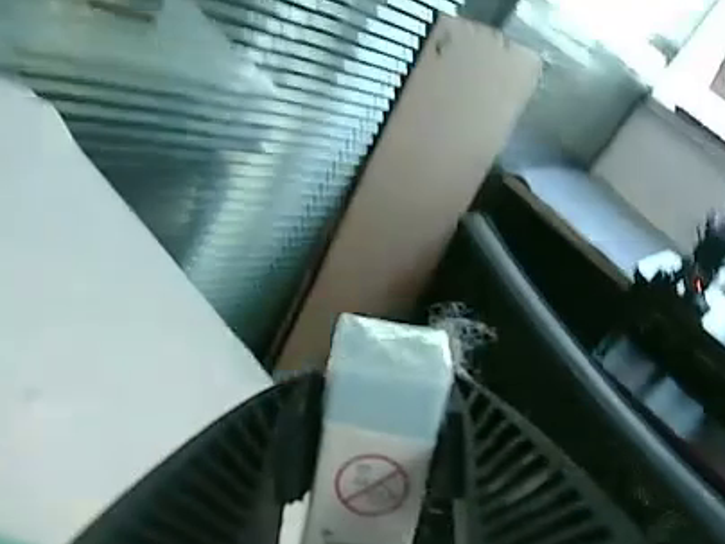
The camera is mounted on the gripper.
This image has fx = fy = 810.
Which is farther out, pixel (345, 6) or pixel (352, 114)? pixel (352, 114)
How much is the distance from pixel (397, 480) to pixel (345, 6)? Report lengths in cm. 100.6cm
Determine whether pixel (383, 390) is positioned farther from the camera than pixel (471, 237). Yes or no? no
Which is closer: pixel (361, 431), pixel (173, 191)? pixel (361, 431)
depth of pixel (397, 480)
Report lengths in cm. 12.4cm
